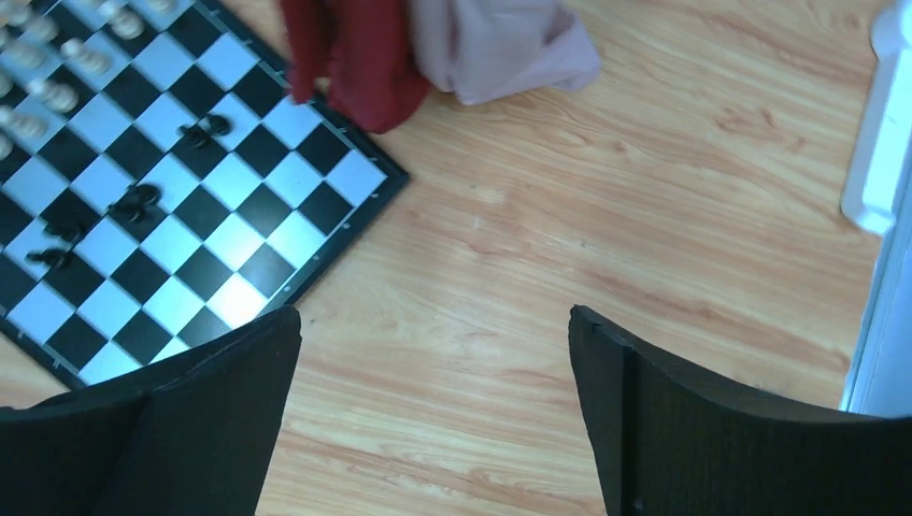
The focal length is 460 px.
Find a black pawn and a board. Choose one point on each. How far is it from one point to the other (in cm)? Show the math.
Black pawn: at (52, 257), depth ≈ 32.4 cm
Board: at (273, 196), depth ≈ 34.3 cm
Gap across the image ≈ 15.7 cm
Depth gap = 34.3 - 32.4 = 1.9 cm
Distance = √(gap across the image² + depth gap²) = √(15.7² + 1.9²) = 15.8 cm
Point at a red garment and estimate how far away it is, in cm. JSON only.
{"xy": [346, 32], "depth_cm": 23.2}
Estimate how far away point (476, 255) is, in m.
0.375
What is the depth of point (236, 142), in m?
0.341
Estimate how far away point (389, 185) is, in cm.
35.2
